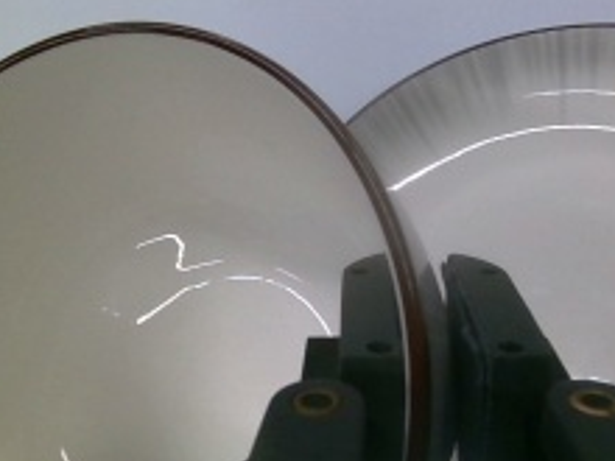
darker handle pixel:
No darker handle visible.
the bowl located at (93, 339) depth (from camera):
17.3 centimetres.
